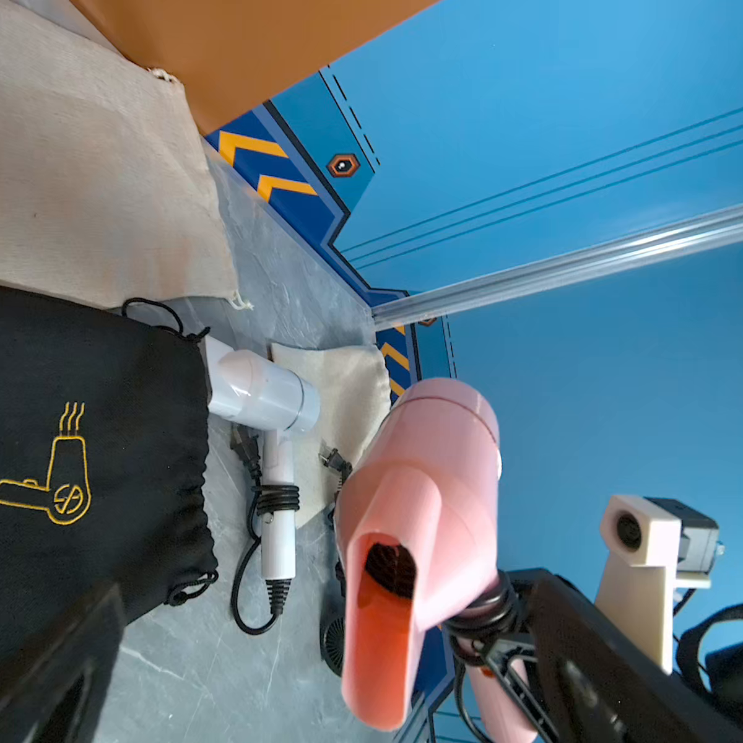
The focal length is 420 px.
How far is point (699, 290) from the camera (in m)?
0.75
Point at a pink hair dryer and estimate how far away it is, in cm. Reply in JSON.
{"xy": [417, 501], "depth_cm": 14.1}
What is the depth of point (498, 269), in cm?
87.1
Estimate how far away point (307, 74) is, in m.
0.45
